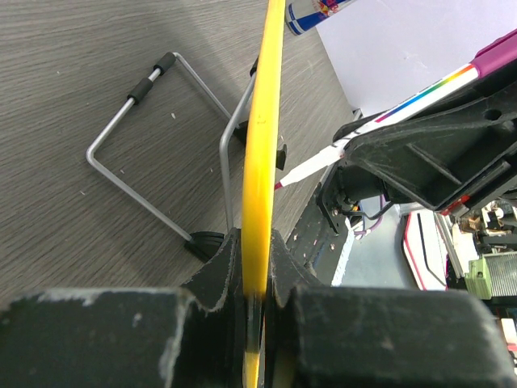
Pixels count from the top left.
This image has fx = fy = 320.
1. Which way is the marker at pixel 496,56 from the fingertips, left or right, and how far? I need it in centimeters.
Estimate: 13.1 cm right.
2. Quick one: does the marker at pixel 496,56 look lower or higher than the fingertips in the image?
The marker at pixel 496,56 is higher in the image.
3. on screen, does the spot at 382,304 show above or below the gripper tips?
In the picture, the spot at 382,304 is below the gripper tips.
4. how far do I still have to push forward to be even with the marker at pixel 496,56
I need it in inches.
I'd say 3.3 in.
